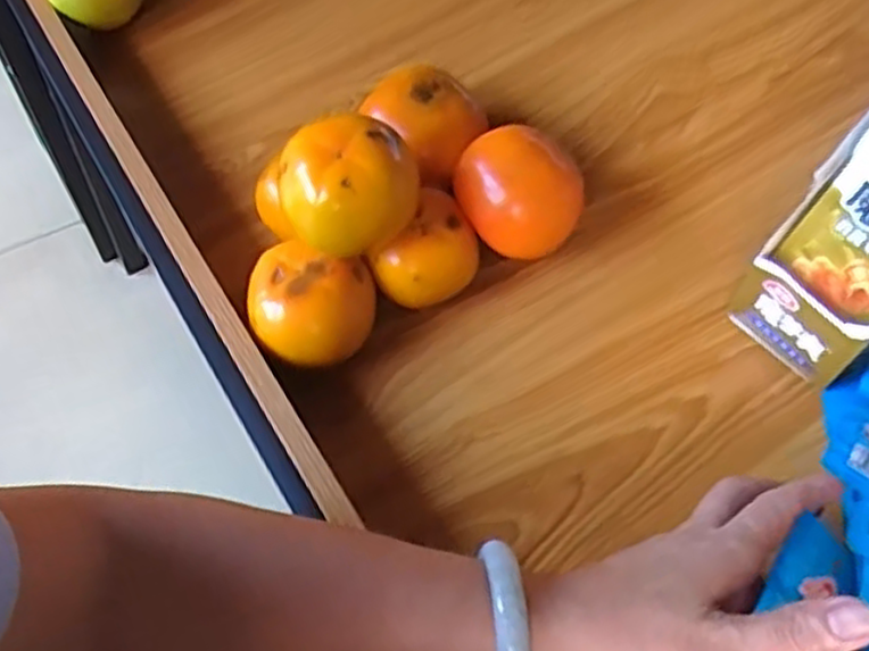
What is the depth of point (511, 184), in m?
0.485
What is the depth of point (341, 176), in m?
0.470
